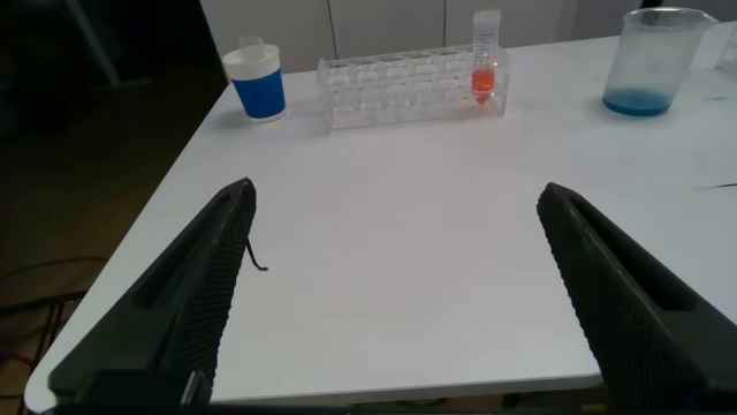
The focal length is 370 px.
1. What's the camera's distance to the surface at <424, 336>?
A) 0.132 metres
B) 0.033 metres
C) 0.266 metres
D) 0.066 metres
C
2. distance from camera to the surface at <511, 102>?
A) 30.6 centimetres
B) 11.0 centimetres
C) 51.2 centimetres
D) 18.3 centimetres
C
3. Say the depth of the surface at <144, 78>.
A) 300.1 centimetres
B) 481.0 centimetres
A
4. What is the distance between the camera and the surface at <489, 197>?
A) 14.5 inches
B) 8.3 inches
A
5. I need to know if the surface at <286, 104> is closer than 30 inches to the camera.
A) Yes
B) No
A
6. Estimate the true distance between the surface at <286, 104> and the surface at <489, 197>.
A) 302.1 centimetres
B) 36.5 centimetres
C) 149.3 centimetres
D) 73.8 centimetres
B
